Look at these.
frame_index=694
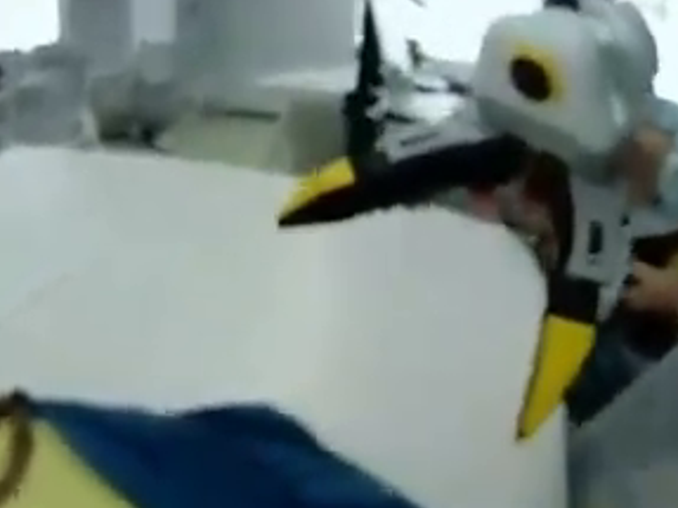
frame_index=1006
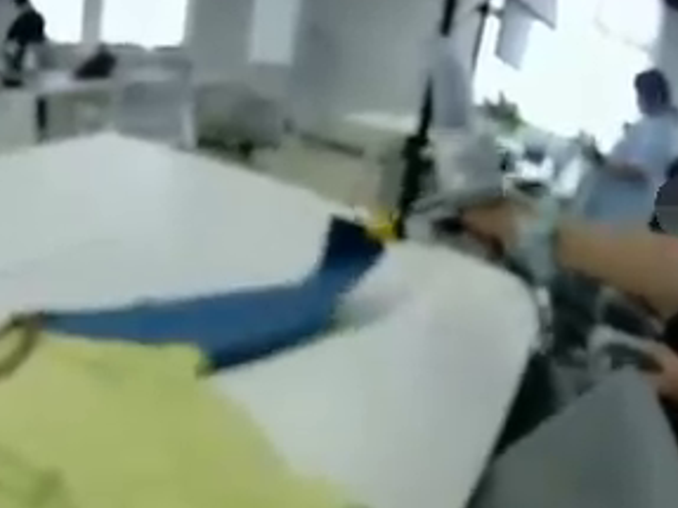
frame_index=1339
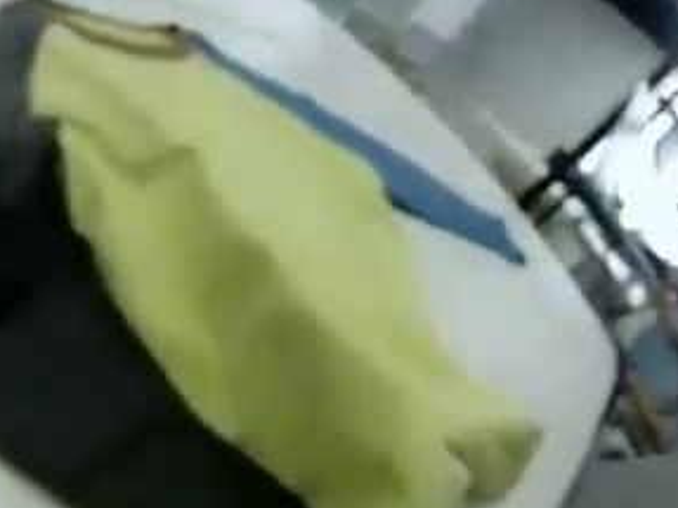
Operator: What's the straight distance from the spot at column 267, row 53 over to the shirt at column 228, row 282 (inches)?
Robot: Close to 17.0 inches.
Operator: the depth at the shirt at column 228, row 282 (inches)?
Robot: Maybe 6.3 inches.
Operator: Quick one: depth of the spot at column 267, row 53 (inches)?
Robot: I'd estimate 20.6 inches.
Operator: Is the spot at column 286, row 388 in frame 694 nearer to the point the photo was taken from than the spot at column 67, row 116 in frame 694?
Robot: yes
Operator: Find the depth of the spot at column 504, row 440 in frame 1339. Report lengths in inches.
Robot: Looks like 7.8 inches.
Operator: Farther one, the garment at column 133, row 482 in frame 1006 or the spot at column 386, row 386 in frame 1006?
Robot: It would be the spot at column 386, row 386 in frame 1006.
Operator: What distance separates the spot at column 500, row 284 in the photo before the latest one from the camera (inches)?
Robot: It's 32.8 inches away.
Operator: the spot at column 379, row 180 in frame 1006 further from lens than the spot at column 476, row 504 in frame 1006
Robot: yes
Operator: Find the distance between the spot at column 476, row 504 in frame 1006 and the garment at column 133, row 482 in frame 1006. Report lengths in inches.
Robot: Just about 11.5 inches.
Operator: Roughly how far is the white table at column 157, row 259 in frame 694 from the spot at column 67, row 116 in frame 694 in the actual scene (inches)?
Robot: It comes to 82.9 inches.
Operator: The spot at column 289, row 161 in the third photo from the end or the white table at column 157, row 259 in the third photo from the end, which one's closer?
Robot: That would be the white table at column 157, row 259 in the third photo from the end.
